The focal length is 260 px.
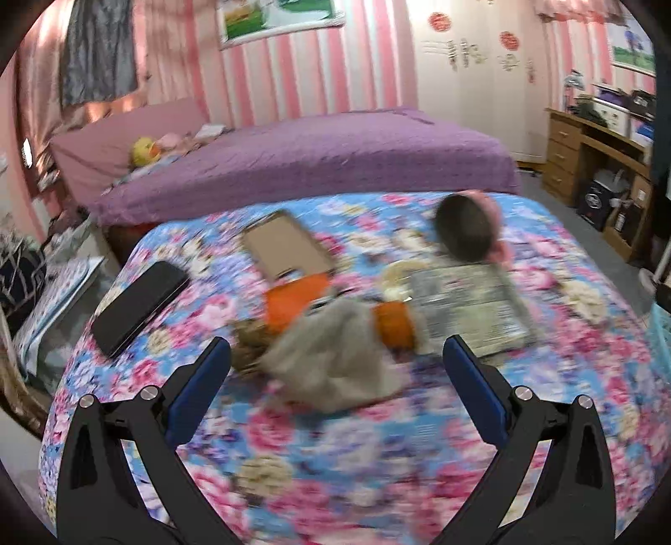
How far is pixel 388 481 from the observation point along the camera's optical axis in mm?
114

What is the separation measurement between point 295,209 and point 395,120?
1.287m

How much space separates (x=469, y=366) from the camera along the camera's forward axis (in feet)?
0.263

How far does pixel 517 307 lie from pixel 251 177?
90.9 cm

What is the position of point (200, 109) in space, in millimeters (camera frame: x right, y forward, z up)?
(-1552, 2280, 1816)

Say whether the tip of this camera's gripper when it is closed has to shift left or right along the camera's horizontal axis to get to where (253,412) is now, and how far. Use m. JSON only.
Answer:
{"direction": "left", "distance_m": 0.060}

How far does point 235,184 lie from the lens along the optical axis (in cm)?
89.0

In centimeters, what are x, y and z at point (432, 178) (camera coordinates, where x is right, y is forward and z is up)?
(36.0, 87.4, 32.8)

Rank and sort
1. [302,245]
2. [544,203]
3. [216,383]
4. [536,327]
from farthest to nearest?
1. [544,203]
2. [302,245]
3. [536,327]
4. [216,383]

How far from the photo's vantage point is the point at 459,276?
0.215 metres

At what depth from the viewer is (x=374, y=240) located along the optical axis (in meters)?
0.306

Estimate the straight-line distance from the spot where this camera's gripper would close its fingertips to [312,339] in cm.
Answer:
4.1

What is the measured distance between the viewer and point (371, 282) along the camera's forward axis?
0.258 meters

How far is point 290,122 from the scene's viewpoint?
1.832 meters

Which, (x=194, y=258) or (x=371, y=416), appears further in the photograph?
(x=194, y=258)

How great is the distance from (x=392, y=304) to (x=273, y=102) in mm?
2888

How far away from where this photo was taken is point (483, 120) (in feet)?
6.046

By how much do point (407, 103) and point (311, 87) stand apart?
39.46 inches

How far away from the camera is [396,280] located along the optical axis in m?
0.237

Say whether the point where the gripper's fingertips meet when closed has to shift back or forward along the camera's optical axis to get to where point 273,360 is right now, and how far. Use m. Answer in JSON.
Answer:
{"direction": "forward", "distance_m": 0.026}

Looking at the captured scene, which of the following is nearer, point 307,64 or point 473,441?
point 473,441

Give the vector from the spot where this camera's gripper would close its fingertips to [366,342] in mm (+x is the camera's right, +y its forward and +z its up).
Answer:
(22, 42, -17)

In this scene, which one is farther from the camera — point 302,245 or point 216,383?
point 302,245

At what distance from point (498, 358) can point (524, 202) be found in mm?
313

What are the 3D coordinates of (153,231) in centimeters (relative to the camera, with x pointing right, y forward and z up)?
(-34.6, 40.4, 6.8)

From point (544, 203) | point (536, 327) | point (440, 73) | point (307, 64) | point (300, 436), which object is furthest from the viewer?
point (307, 64)

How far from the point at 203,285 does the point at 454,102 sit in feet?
7.976
